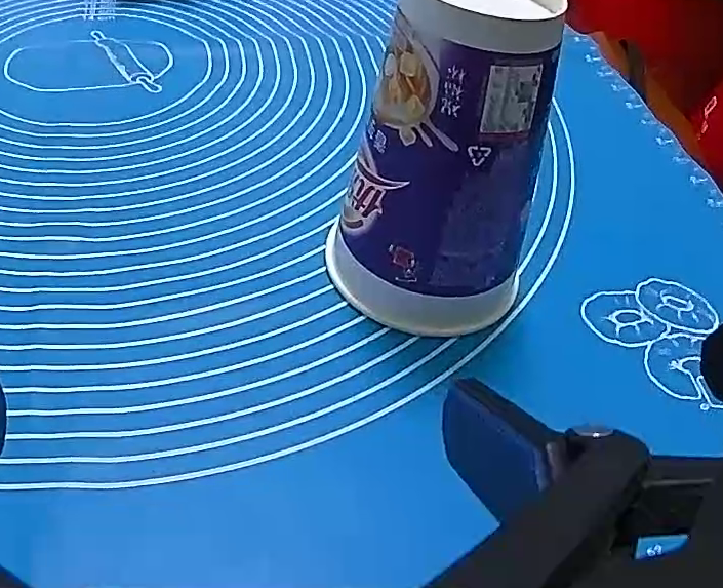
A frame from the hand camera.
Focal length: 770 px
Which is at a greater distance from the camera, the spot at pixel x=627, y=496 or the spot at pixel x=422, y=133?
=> the spot at pixel x=422, y=133
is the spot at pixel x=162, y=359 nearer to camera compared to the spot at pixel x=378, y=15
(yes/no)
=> yes
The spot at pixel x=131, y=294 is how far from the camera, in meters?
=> 0.281 m
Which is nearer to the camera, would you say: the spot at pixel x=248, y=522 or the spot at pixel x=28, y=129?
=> the spot at pixel x=248, y=522
